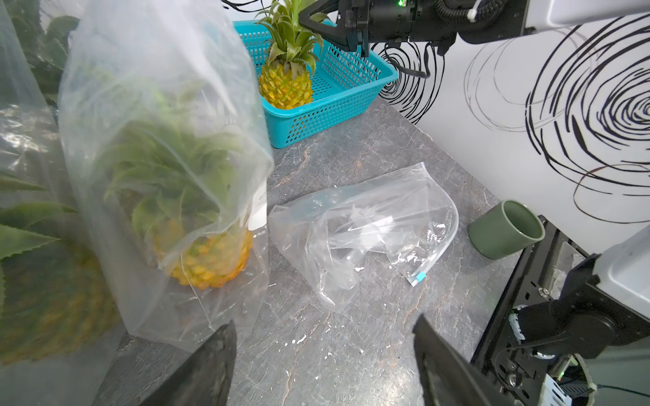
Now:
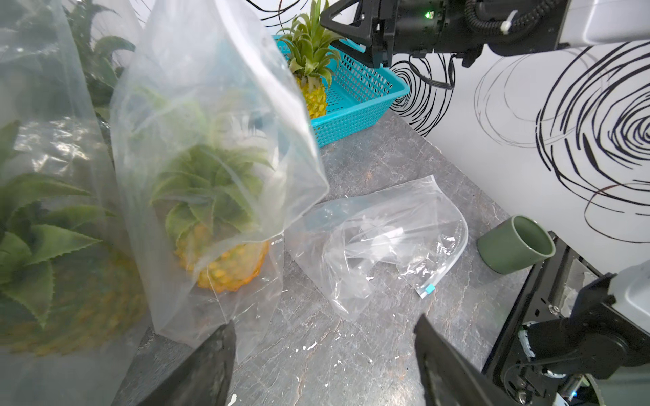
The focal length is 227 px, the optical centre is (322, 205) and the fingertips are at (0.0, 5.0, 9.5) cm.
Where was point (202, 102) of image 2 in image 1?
[162, 87]
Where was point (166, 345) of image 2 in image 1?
[148, 346]
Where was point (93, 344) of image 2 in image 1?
[67, 348]
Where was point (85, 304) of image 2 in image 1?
[50, 308]
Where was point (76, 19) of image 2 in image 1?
out of view
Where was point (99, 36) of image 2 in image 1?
[54, 16]
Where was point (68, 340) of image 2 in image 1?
[36, 346]
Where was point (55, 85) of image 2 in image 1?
out of view
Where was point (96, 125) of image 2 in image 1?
[48, 113]
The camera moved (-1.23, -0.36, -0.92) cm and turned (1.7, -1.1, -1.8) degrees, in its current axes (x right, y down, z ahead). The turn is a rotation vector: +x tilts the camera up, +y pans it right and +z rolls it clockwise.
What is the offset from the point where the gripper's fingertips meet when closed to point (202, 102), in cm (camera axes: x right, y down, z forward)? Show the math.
In image 1: (162, 87)
Lens distortion: small
Corrected for the turn = (162, 87) rotated by (-1.7, 1.1, 1.8) degrees = (174, 92)
Disparity in x = 174 − 202 = -28 px
Pixels from centre = 174 − 322 = -148 px
Depth = (focal length × move right − pixels from centre × move ahead) ÷ disparity = (227 × (-1.23) − (-148) × (-0.92)) ÷ (-28) = (-279.21 − 136.16) ÷ (-28) = -415.37 ÷ (-28) = 14.8 cm
Right of the camera ≈ -7.9 cm
Down from the camera ≈ -6.3 cm
From the fingertips = (right, down, depth) − fingertips = (-7.9, -6.3, 14.8) − (0.0, 5.0, 9.5) = (-7.9, -11.3, 5.3) cm
Between the fingers? no
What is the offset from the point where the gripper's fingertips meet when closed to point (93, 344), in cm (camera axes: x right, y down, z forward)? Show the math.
In image 1: (67, 348)
Lens distortion: small
Corrected for the turn = (67, 348) rotated by (-1.7, 1.1, 1.8) degrees = (68, 346)
Disparity in x = 68 − 93 = -25 px
Pixels from centre = 68 − 322 = -254 px
Depth = (focal length × move right − pixels from centre × move ahead) ÷ disparity = (227 × (-1.23) − (-254) × (-0.92)) ÷ (-25) = (-279.21 − 233.68) ÷ (-25) = -512.89 ÷ (-25) = 20.5 cm
Right of the camera ≈ -20.8 cm
Down from the camera ≈ 11.8 cm
From the fingertips = (right, down, depth) − fingertips = (-20.8, 11.8, 20.5) − (0.0, 5.0, 9.5) = (-20.8, 6.8, 11.0) cm
Between the fingers? no
